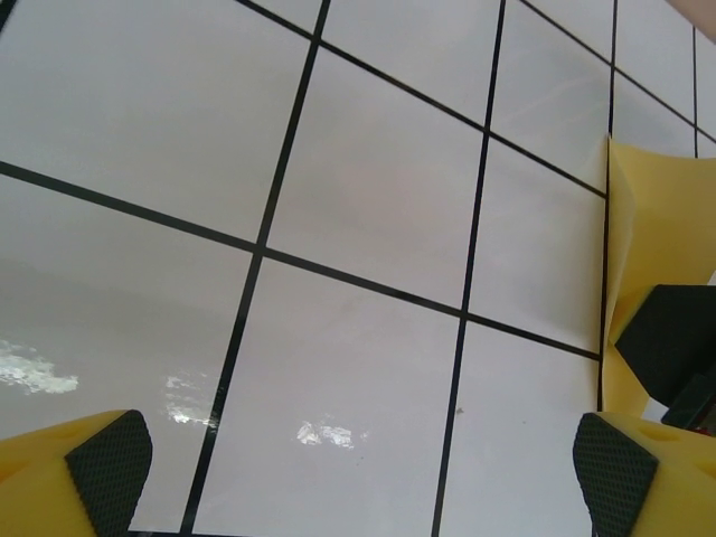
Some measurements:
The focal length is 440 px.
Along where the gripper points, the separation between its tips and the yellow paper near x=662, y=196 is eight inches.
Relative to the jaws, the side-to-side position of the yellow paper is seven inches right.
